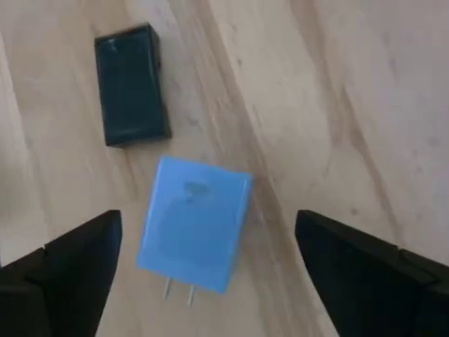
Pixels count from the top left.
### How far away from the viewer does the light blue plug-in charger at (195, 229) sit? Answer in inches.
The depth of the light blue plug-in charger at (195, 229) is 5.2 in.

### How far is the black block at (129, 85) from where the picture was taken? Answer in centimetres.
Looking through the camera, the black block at (129, 85) is about 15.9 cm away.

